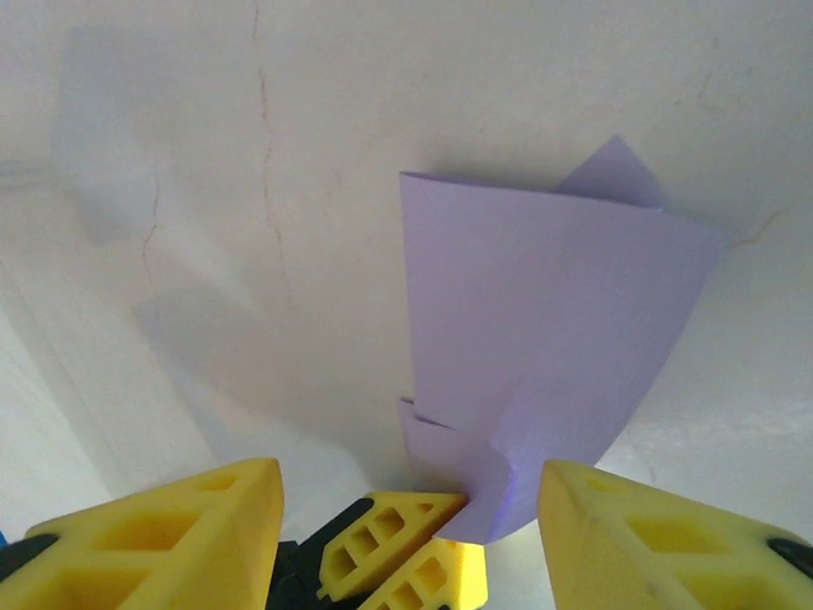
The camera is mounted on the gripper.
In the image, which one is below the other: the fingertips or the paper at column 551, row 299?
The fingertips

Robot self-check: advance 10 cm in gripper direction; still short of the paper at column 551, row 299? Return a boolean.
False

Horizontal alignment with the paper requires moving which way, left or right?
Right

